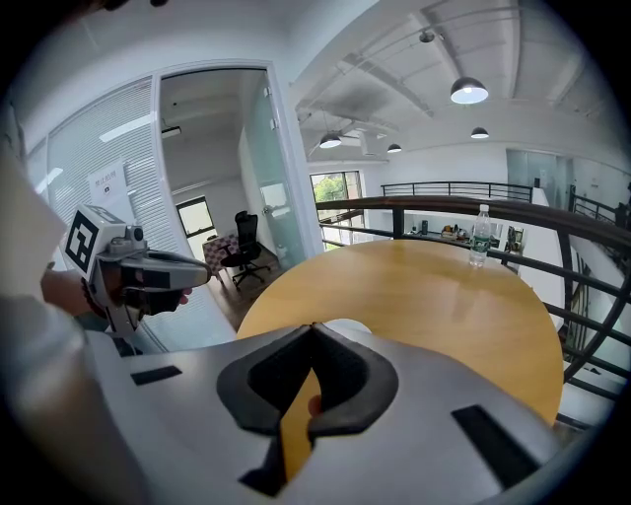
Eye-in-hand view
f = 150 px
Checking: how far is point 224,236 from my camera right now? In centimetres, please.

around 228.9 centimetres

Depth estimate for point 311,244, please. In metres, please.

around 1.369 metres

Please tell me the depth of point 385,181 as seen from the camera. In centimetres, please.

around 645.9 centimetres

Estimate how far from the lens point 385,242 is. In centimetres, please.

around 80.9 centimetres

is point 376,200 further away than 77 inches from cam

no

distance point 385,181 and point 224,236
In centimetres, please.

around 713.4 centimetres

